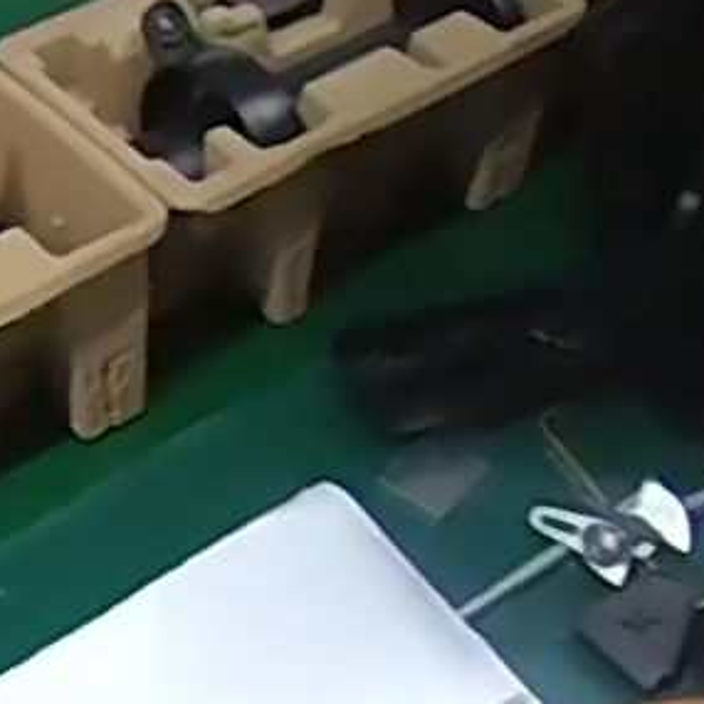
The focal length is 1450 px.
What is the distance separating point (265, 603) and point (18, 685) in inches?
3.45

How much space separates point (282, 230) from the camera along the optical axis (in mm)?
600

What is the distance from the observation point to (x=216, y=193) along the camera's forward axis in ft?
1.773

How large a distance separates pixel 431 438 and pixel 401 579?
3.42 inches

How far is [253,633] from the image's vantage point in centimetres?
50.4

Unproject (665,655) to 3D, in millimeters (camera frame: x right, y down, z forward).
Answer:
(103, 101, 510)

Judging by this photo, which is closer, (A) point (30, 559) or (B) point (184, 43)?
(A) point (30, 559)

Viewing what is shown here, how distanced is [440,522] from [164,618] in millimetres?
119

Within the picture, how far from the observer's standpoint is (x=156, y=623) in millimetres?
500

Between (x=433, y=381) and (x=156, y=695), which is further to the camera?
(x=433, y=381)

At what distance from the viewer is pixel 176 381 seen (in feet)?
2.014

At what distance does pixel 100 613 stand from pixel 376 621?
0.096 m

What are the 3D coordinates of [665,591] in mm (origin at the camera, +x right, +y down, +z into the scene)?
(106, 81, 518)

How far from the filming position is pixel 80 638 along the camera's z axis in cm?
49.4

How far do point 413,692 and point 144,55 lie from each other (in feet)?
0.961

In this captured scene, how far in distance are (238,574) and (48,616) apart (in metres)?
0.073

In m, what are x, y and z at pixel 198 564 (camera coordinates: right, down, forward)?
(-0.053, 0.073, 0.504)

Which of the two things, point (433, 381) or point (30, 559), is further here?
point (433, 381)

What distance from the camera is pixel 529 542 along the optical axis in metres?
0.555

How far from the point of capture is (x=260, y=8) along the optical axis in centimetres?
64.6

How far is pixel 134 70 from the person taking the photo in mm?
625
